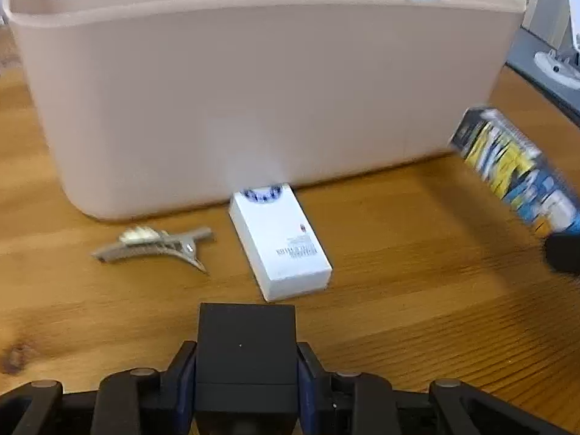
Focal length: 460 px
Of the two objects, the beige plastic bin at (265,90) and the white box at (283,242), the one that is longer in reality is the beige plastic bin.
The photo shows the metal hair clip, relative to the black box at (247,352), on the left.
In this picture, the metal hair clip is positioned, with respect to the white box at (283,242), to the left.
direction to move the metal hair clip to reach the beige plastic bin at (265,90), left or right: right
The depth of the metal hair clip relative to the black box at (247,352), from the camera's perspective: farther.
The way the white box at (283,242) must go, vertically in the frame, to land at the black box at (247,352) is down.
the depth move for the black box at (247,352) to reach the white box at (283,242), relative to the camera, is farther
